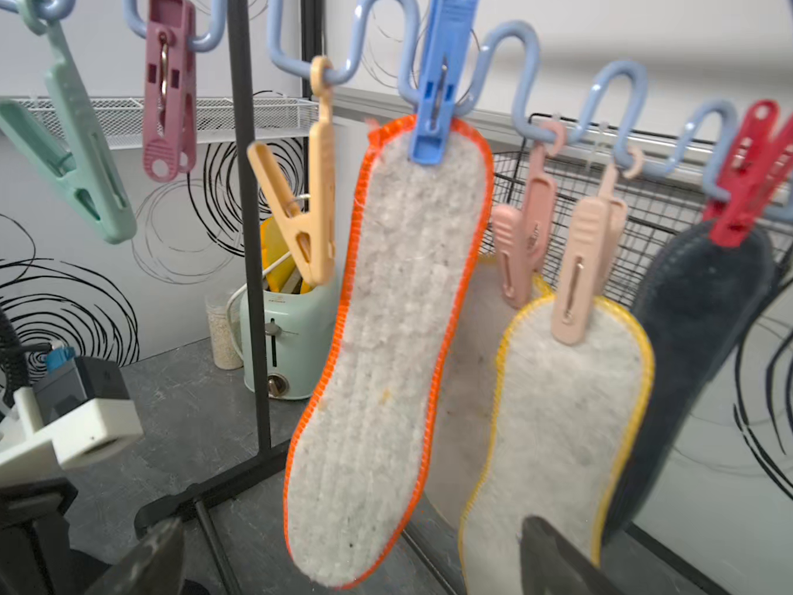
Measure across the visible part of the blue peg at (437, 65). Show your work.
Physical size ~ 1.5 cm
Edges: (422, 63), (463, 70)
Apparent size = sqrt((463 - 422)**2 + (70 - 63)**2) = 42 px
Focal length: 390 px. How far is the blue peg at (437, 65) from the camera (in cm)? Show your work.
Distance = focal length * physical size / apparent size = 390 * 1.5 / 42 = 13.9 cm
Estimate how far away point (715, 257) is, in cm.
16.6
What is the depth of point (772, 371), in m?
0.39
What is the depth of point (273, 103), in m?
0.73
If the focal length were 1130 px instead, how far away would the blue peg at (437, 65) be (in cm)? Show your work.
Distance = focal length * physical size / apparent size = 1130 * 1.5 / 42 = 40.4 cm
